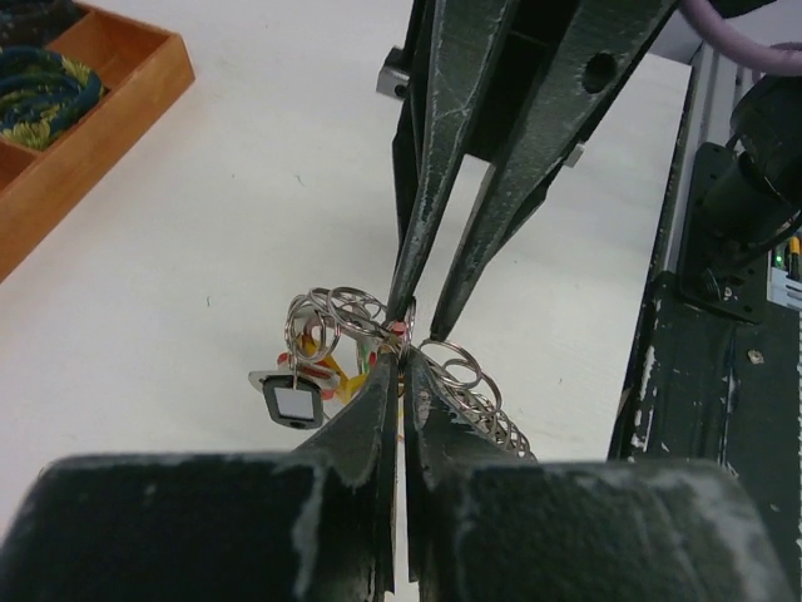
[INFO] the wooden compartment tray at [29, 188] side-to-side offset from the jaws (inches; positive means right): -11
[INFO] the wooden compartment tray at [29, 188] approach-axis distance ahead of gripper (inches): 8
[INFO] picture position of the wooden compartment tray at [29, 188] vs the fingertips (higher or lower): higher
